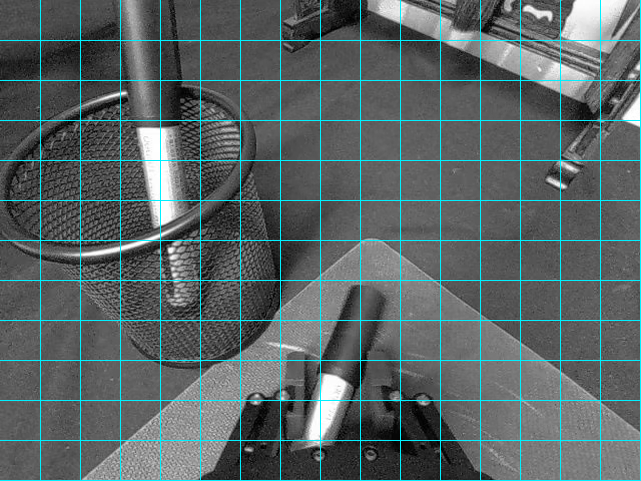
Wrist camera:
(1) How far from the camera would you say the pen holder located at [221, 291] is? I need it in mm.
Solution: 152
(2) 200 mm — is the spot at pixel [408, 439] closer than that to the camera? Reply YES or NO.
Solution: YES
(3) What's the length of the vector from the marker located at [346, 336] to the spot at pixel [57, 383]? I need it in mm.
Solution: 138
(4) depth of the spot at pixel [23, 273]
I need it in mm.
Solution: 217
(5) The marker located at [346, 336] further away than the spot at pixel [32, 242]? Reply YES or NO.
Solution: YES
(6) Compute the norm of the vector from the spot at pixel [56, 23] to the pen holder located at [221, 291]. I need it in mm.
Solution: 403
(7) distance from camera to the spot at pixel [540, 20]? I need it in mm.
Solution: 243
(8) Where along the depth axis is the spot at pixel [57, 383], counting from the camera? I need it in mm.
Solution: 182
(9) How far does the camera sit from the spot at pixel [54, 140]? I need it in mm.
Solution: 147
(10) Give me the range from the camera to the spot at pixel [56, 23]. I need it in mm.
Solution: 390
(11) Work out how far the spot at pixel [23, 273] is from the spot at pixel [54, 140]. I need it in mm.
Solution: 111
